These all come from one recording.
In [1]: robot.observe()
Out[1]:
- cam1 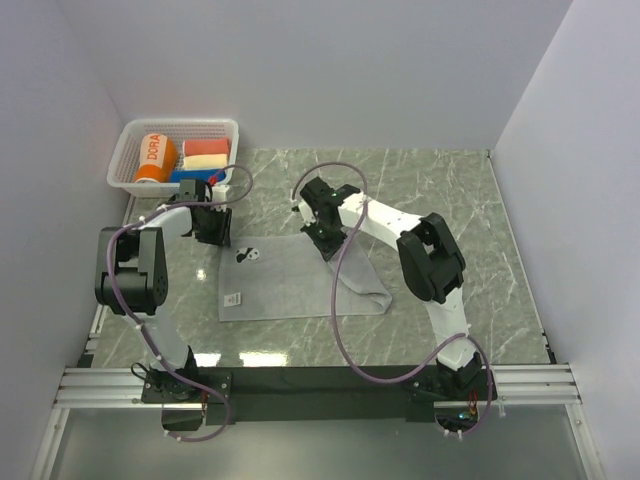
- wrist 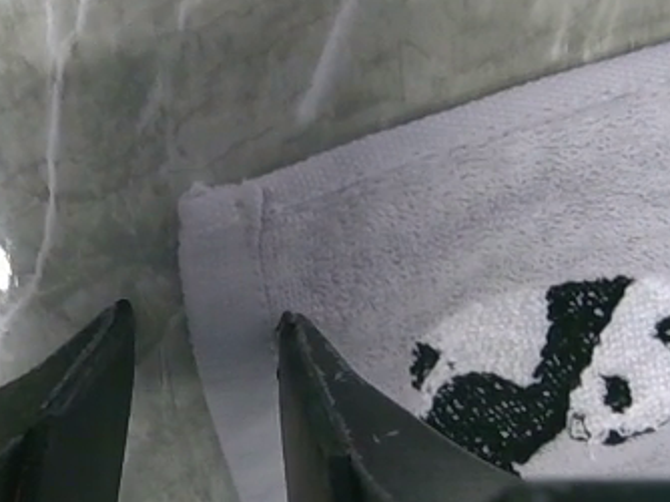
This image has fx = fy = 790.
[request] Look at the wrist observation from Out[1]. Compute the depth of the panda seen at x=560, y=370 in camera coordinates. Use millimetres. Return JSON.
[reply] {"estimate_mm": 173}
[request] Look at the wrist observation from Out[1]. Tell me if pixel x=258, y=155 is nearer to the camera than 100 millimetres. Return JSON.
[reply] {"estimate": false}
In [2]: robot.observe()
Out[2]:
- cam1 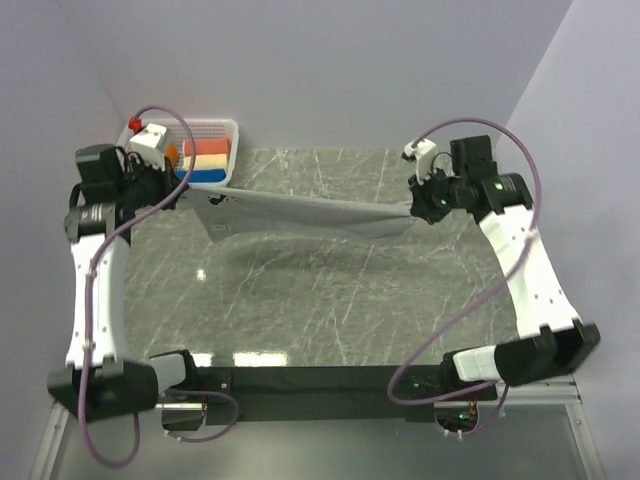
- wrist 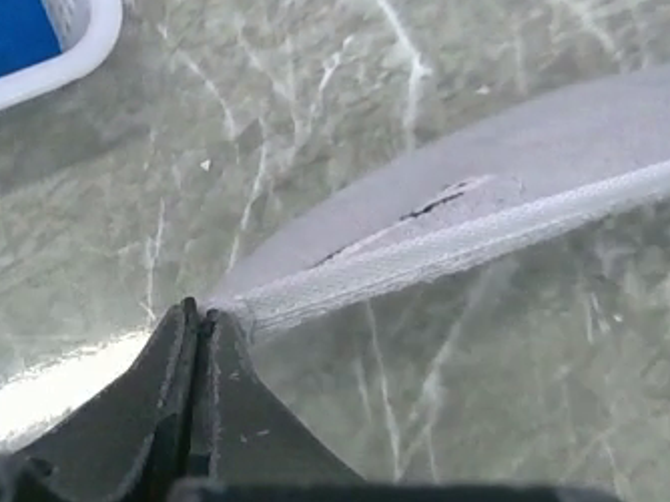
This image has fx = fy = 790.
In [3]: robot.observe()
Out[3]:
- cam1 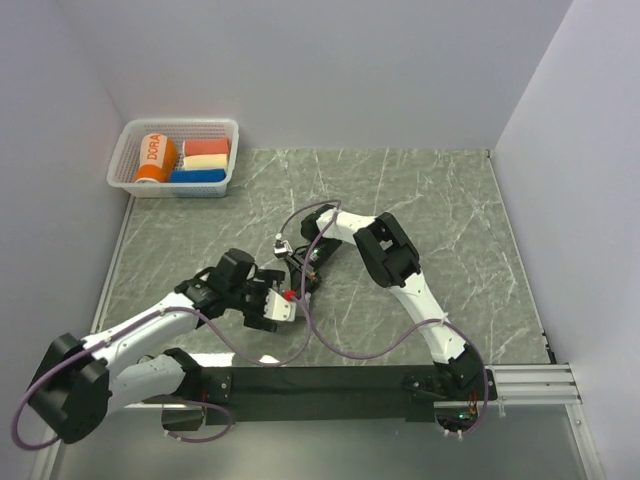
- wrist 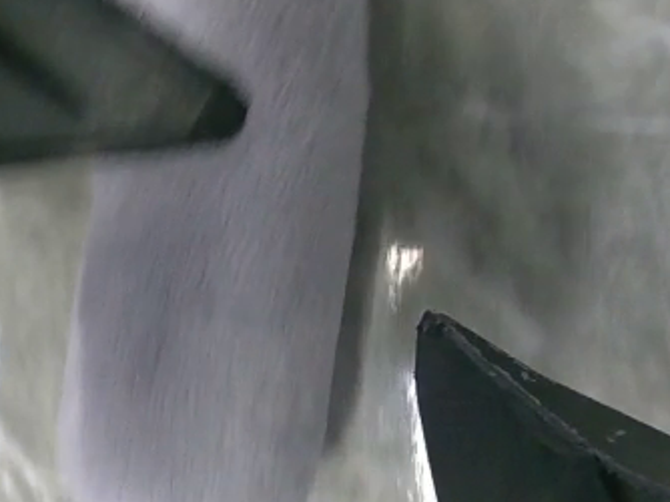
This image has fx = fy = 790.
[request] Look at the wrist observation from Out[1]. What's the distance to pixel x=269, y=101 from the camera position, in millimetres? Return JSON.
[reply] {"estimate_mm": 140}
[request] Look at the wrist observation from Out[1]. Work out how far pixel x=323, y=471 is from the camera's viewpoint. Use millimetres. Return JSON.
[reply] {"estimate_mm": 79}
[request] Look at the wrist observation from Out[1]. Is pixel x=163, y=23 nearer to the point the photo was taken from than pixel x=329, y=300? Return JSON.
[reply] {"estimate": true}
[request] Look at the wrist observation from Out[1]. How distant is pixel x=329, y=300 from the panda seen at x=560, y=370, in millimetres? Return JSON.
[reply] {"estimate_mm": 53}
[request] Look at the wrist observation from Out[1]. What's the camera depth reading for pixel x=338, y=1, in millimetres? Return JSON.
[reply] {"estimate_mm": 136}
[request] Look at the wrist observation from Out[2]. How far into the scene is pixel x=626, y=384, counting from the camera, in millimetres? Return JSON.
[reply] {"estimate_mm": 478}
